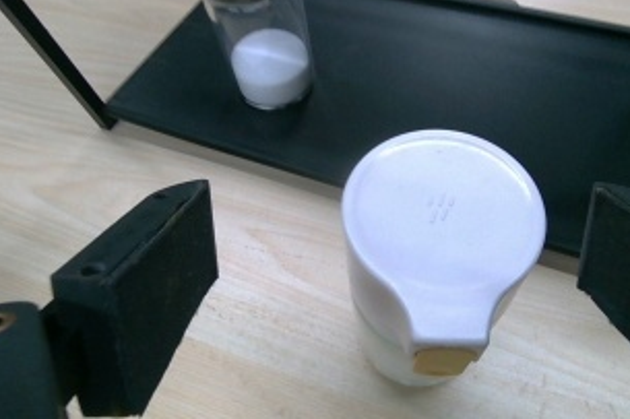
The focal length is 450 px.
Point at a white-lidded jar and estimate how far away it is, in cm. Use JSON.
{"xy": [445, 219], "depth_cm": 12.9}
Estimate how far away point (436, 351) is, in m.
0.112
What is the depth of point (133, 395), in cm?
6.6
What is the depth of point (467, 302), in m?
0.114
